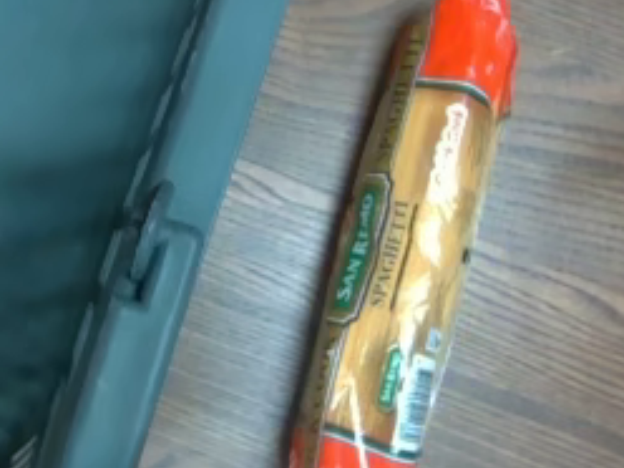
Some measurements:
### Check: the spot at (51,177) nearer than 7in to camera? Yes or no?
No

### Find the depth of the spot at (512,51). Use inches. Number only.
17.0

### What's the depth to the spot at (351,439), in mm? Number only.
398

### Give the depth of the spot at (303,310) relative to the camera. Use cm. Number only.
45.3

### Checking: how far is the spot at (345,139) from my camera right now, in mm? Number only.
462

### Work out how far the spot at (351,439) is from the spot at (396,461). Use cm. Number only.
2.3

